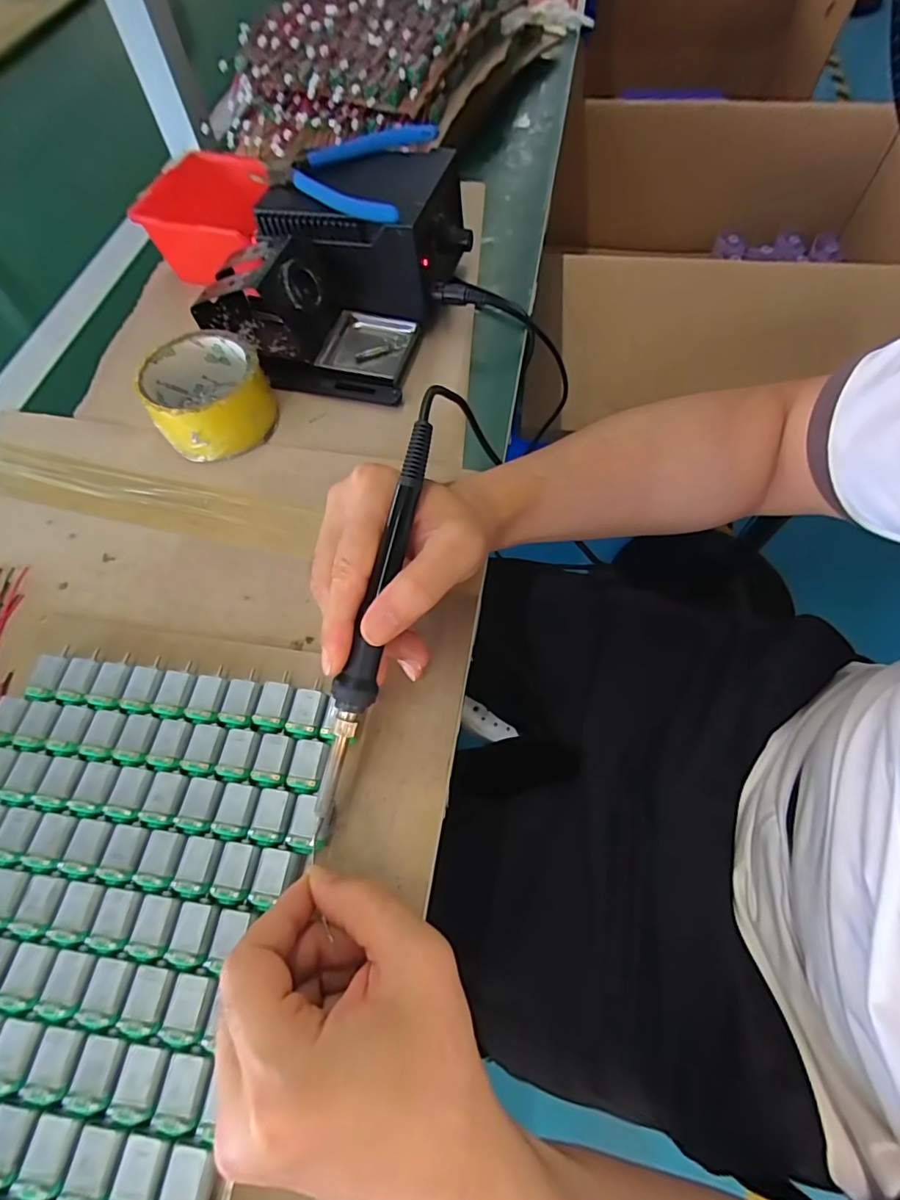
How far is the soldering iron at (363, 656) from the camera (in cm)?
25.1
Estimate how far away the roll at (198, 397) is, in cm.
38.0
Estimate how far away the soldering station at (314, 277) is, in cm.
41.2
